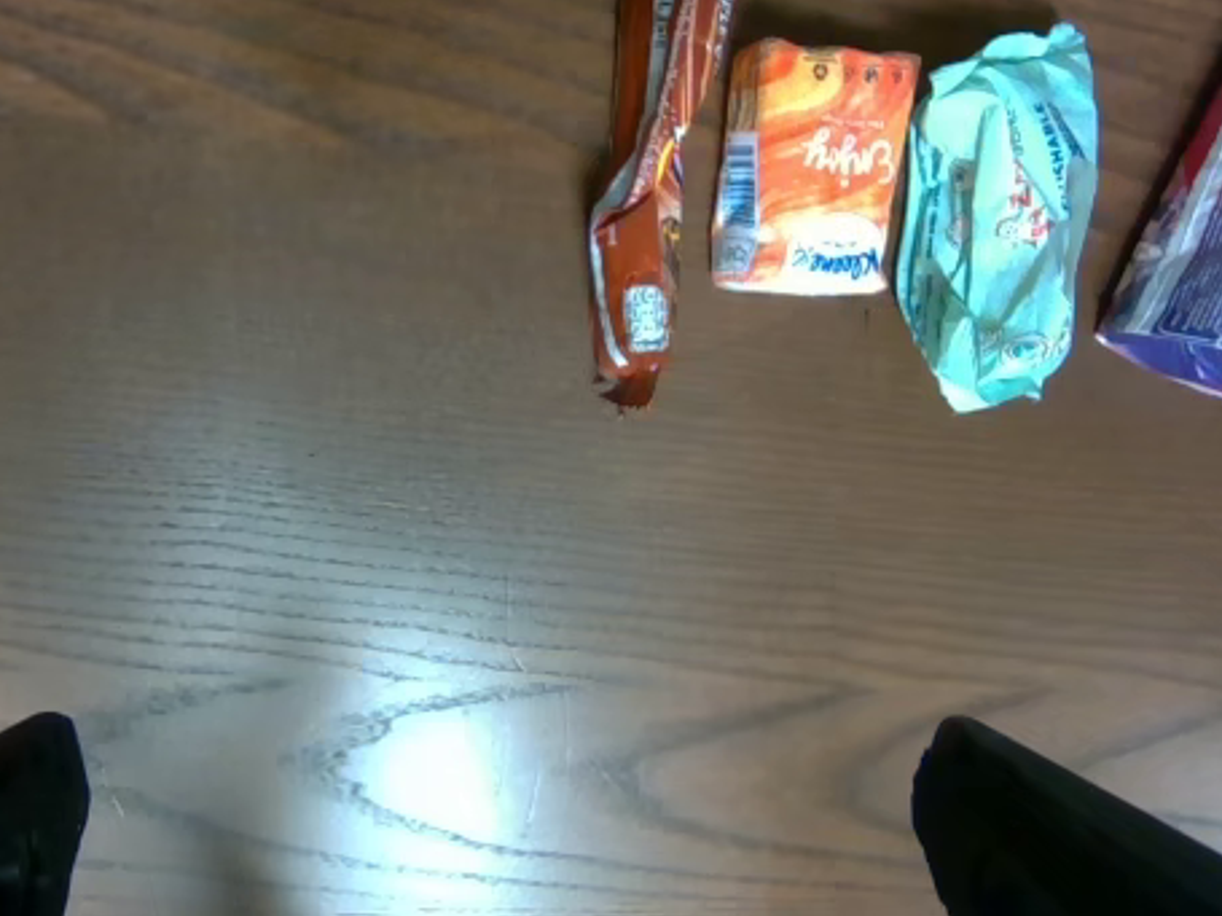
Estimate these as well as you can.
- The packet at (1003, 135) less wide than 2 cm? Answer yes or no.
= No.
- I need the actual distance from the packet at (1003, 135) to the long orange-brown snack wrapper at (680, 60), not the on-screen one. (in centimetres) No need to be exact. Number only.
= 10
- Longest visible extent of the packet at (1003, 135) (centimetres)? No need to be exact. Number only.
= 11
